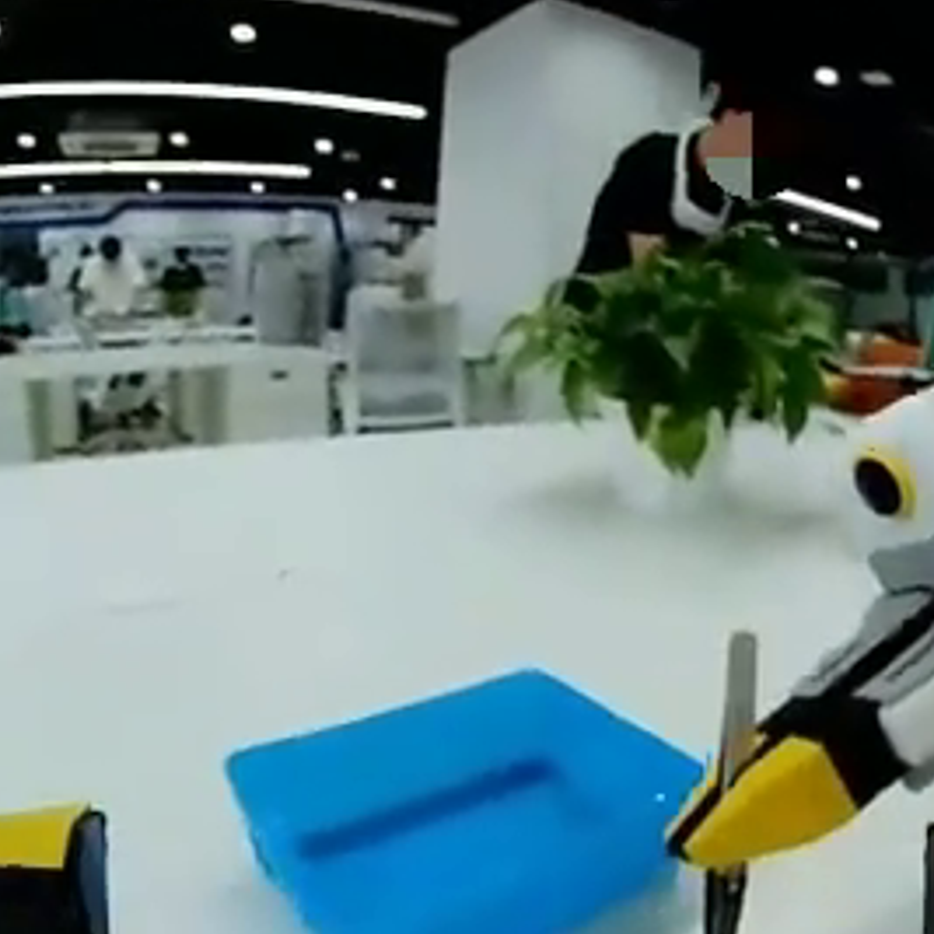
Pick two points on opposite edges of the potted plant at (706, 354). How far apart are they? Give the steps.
Physical span ≈ 31.9 cm
Endpoints: (565, 398), (829, 317)
Apparent span = √((829 - 565)² + (398 - 317)²) = 276 px
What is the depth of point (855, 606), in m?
0.586
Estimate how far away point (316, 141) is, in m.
4.751
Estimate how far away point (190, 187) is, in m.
4.678
